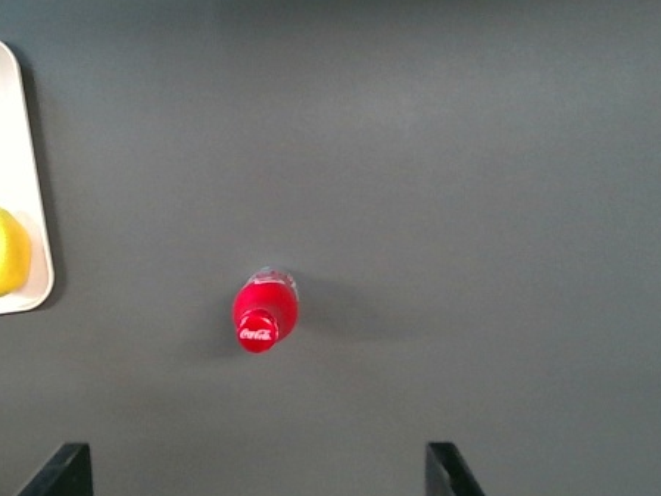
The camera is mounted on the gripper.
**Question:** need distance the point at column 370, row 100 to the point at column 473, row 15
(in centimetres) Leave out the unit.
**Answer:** 12.5

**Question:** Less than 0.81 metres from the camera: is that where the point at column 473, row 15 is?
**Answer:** Yes

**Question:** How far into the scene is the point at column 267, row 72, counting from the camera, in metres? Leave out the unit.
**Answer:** 0.542

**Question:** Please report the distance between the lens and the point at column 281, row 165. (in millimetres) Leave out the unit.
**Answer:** 547

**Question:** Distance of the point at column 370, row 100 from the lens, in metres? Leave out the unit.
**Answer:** 0.548

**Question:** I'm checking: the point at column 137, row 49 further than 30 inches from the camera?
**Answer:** No

